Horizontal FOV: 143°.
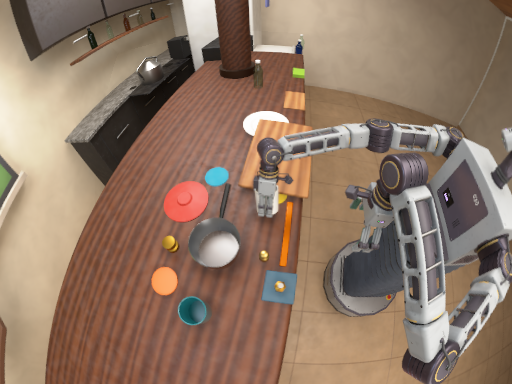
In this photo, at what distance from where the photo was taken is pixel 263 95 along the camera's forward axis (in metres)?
1.33

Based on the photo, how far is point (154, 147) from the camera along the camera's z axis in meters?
1.06

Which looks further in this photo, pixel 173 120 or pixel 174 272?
pixel 173 120

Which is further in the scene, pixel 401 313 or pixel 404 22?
pixel 404 22

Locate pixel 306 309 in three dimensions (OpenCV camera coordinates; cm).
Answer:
(38.8, 90.3, 136.2)

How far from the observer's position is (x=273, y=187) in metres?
0.65

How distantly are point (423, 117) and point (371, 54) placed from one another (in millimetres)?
1658

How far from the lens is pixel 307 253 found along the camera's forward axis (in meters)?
1.63

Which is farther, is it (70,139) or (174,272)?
(70,139)

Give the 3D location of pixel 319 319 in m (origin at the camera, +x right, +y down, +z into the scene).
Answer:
(0.487, 0.978, 1.307)

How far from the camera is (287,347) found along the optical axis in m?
1.20

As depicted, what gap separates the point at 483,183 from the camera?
0.33m

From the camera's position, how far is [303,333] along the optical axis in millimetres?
1254

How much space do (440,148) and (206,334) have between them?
1.06 metres

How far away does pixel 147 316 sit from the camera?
22.50 inches

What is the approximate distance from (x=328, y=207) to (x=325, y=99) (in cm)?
206.9

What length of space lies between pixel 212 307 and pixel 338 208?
1.58 m

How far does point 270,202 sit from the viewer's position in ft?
2.28

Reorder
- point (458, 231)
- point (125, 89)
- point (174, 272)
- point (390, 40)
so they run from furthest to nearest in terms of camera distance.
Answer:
point (390, 40), point (125, 89), point (174, 272), point (458, 231)

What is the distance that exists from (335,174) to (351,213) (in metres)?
0.49

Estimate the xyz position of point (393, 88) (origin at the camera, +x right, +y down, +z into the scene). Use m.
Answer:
(2.533, -1.907, 2.834)

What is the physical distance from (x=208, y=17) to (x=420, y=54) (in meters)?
3.43

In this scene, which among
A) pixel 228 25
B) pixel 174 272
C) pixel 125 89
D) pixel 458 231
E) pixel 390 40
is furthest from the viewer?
pixel 390 40
